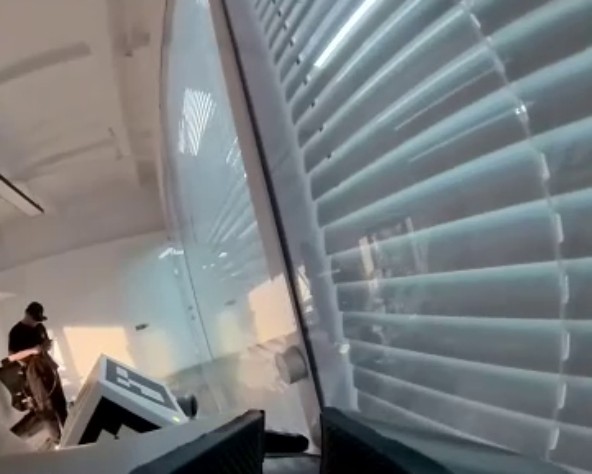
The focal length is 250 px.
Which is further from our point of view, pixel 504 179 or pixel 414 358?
pixel 414 358

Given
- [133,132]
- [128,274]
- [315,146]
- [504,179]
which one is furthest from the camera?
[128,274]

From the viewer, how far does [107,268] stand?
3.40 metres

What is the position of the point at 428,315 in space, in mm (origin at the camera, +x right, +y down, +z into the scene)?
(81, 45, 134)

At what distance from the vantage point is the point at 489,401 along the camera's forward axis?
9.5cm

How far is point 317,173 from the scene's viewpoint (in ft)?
0.69

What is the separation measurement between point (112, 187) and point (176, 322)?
2558 millimetres

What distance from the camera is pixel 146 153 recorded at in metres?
3.32

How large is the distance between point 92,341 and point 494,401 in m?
4.63

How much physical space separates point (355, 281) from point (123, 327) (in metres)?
4.37

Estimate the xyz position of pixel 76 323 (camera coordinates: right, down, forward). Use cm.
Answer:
(-347.1, 120.2, 293.5)

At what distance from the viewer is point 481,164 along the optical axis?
0.337 feet

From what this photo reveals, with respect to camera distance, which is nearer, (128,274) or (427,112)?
(427,112)

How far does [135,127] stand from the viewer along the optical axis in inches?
106.97

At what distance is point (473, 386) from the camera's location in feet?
0.35

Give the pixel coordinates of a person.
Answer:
(33, 348)

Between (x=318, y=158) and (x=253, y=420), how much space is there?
0.19m

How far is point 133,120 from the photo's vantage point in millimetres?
2600
